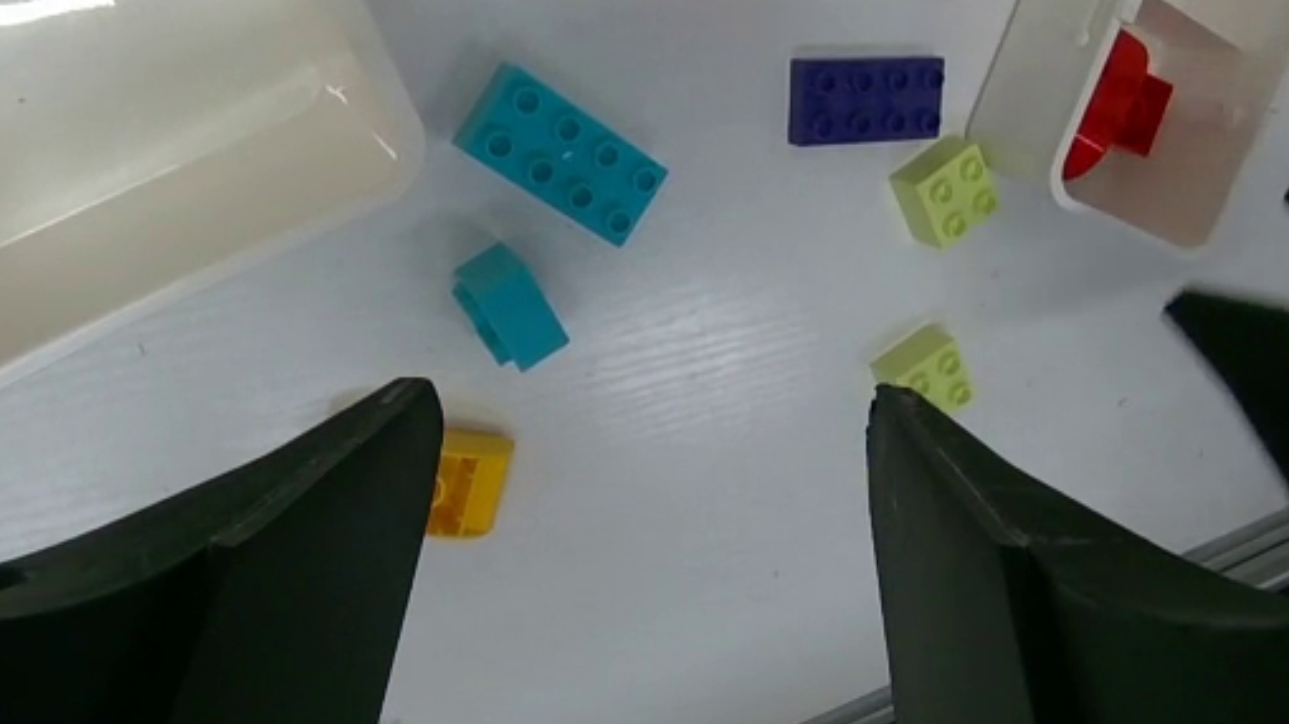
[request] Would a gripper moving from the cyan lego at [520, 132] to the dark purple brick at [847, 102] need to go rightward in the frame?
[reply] yes
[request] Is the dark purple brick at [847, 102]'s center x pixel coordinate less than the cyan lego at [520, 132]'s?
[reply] no
